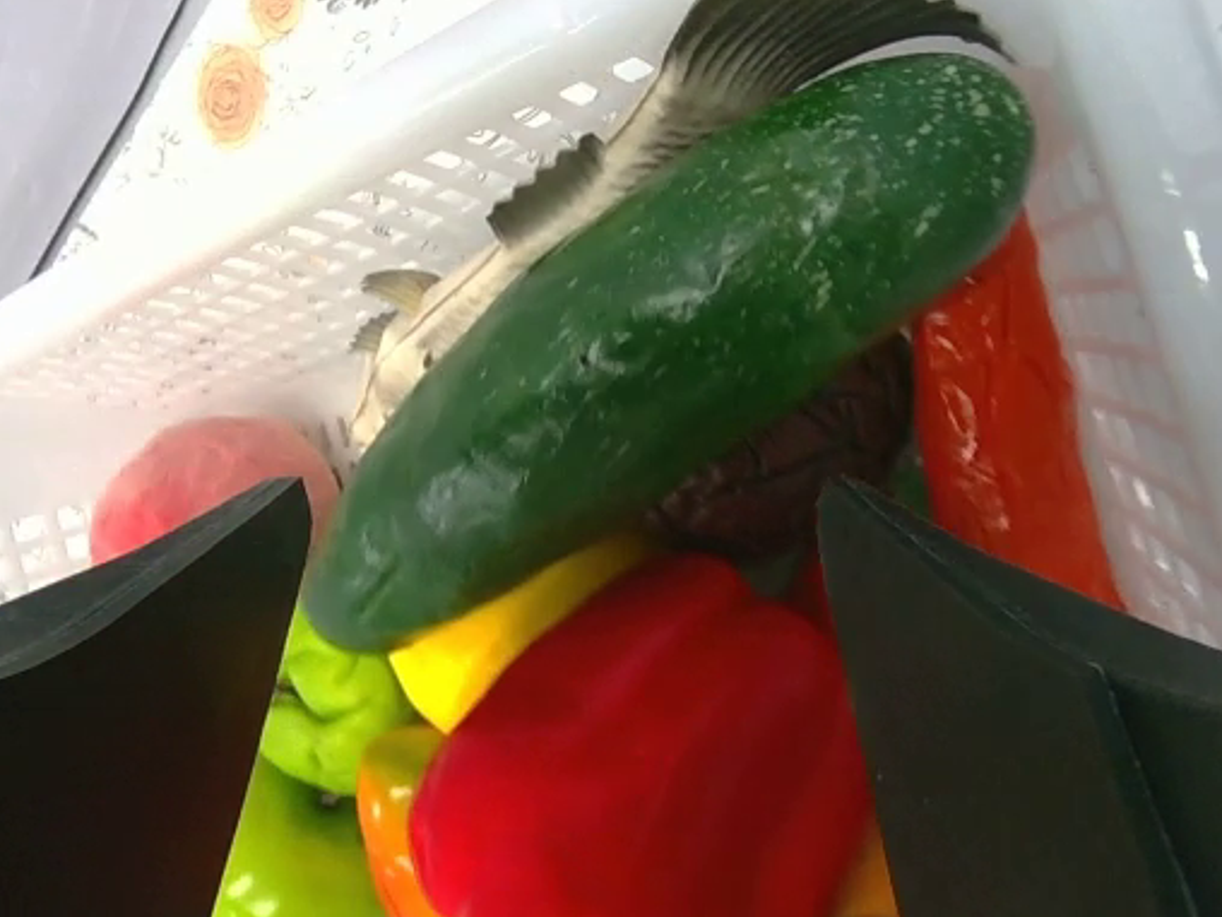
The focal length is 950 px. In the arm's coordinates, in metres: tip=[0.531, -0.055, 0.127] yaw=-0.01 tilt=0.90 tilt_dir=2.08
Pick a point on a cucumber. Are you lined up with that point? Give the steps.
Cucumber: at (790, 239)
Going straight down, the gripper lands at: (586, 492)
Offset right in the image ≈ 0.034 m
Offset up in the image ≈ 0.041 m
Image right, in the arm's axes = (cos(yaw), sin(yaw)) = (cos(-0.01), sin(-0.01)) = (1.000, -0.010)
Image up, in the arm's axes = (-sin(yaw), cos(yaw)) = (0.010, 1.000)
Move = offset right · image right + offset up · image up = 0.034 · (1.000, -0.010) + 0.041 · (0.010, 1.000) = (0.034, 0.041) m
Goal = tip + move = (0.531, -0.055) + (0.034, 0.041) = (0.565, -0.014) m
Length of the move = √(0.034² + 0.041²) = 0.053 m
Lined up (within 0.02 m)? 0.053 ≥ 0.02, so no
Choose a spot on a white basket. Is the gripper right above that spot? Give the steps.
White basket: at (1184, 263)
Going straight down, the gripper lands at: (586, 492)
Offset right in the image ≈ 0.081 m
Offset up in the image ≈ 0.038 m
Image right, in the arm's axes = (cos(yaw), sin(yaw)) = (cos(-0.01), sin(-0.01)) = (1.000, -0.010)
Image up, in the arm's axes = (-sin(yaw), cos(yaw)) = (0.010, 1.000)
Move = offset right · image right + offset up · image up = 0.081 · (1.000, -0.010) + 0.038 · (0.010, 1.000) = (0.081, 0.037) m
Goal = tip + move = (0.531, -0.055) + (0.081, 0.037) = (0.612, -0.018) m
Length of the move = √(0.081² + 0.037²) = 0.089 m
Lined up (within 0.02 m)? 0.089 ≥ 0.02, so no
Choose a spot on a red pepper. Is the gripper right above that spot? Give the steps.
Red pepper: at (992, 376)
Going straight down, the gripper lands at: (586, 492)
Offset right in the image ≈ 0.053 m
Offset up in the image ≈ 0.018 m
Image right, in the arm's axes = (cos(yaw), sin(yaw)) = (cos(-0.01), sin(-0.01)) = (1.000, -0.010)
Image up, in the arm's axes = (-sin(yaw), cos(yaw)) = (0.010, 1.000)
Move = offset right · image right + offset up · image up = 0.053 · (1.000, -0.010) + 0.018 · (0.010, 1.000) = (0.053, 0.017) m
Goal = tip + move = (0.531, -0.055) + (0.053, 0.017) = (0.584, -0.038) m
Length of the move = √(0.053² + 0.017²) = 0.056 m
Lined up (within 0.02 m)? 0.056 ≥ 0.02, so no
